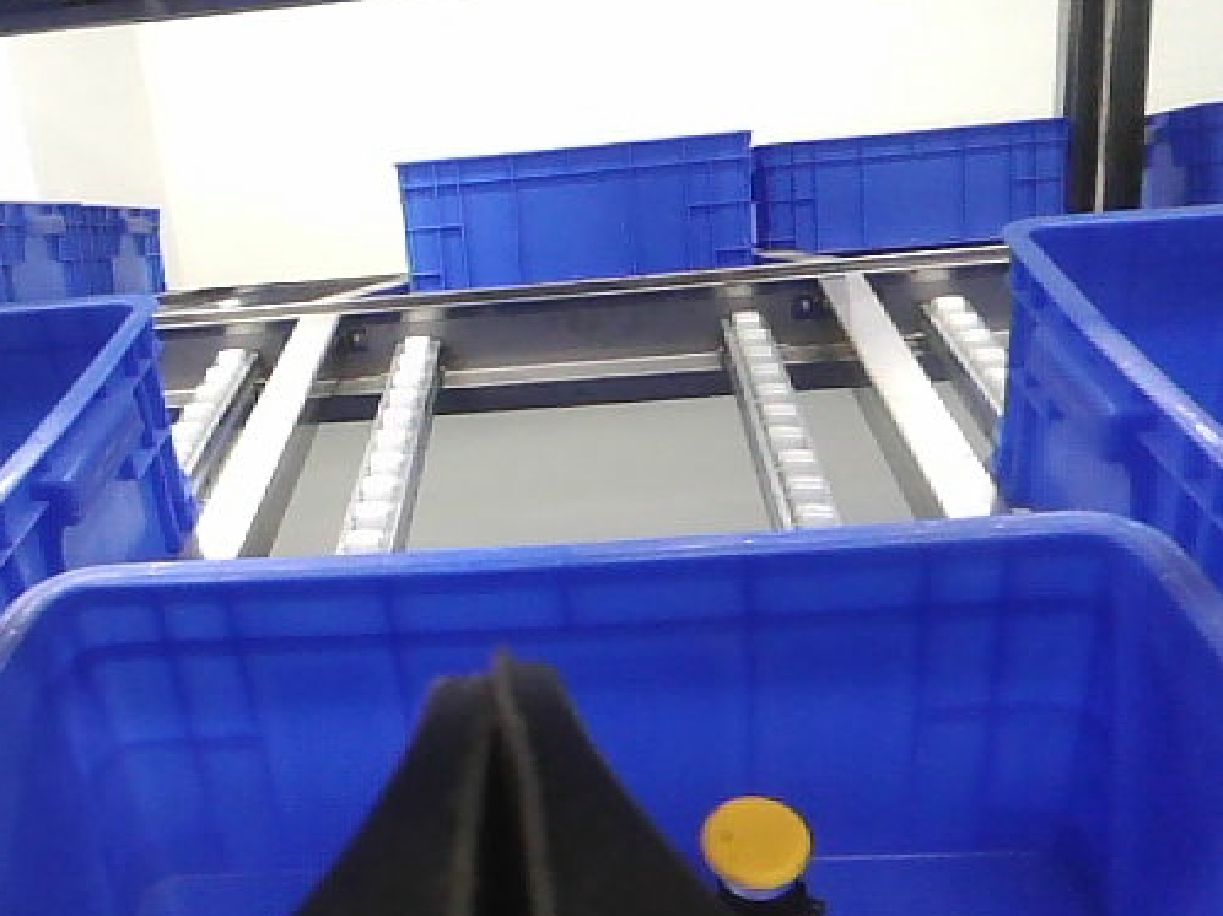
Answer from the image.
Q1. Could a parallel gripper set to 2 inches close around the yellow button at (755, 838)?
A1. yep

